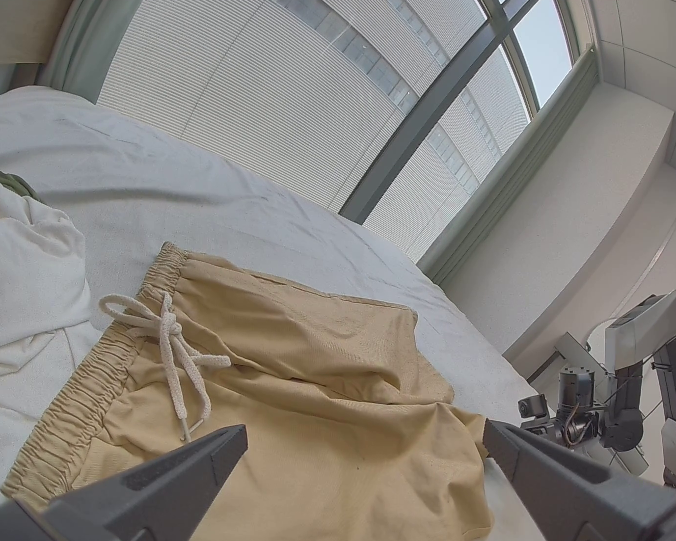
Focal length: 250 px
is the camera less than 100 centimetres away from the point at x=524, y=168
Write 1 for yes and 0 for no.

0

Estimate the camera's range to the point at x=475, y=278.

Approximately 191.2 centimetres

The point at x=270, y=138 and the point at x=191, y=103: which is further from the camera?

The point at x=270, y=138

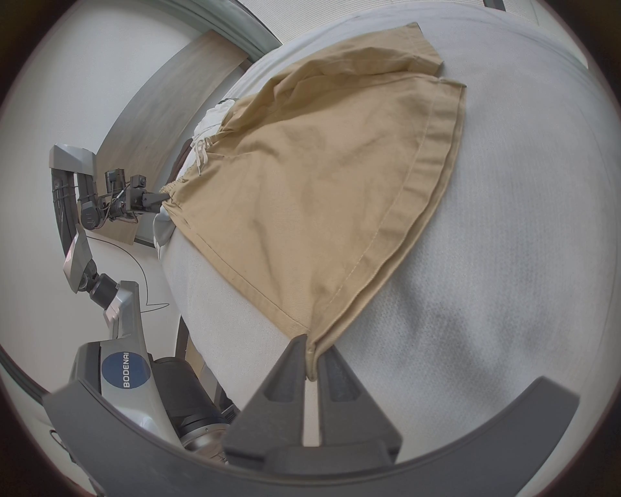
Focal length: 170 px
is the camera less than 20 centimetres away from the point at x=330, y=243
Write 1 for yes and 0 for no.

1

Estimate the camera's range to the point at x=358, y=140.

Approximately 11.5 centimetres

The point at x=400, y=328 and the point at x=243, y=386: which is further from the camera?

The point at x=243, y=386

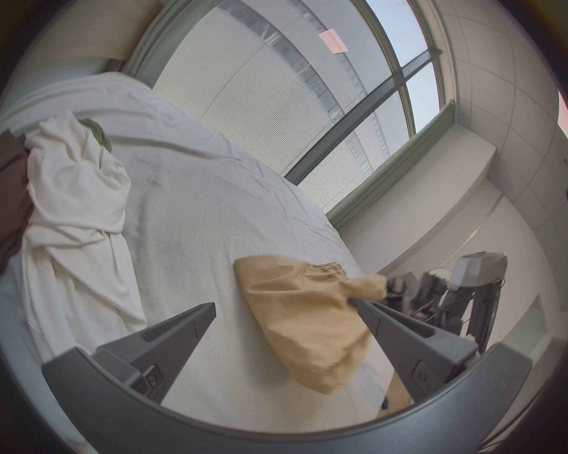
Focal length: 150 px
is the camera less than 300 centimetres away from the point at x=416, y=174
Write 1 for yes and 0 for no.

1

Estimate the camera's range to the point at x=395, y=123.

Approximately 129.3 centimetres

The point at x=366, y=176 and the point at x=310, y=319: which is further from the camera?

The point at x=366, y=176

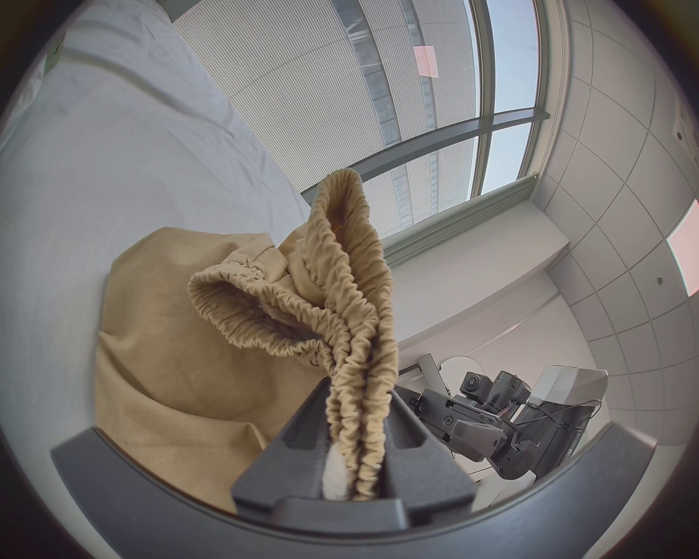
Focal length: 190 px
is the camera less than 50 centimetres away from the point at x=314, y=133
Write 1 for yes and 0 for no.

0

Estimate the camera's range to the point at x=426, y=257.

Approximately 197.6 centimetres

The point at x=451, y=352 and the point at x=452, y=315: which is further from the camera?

The point at x=451, y=352

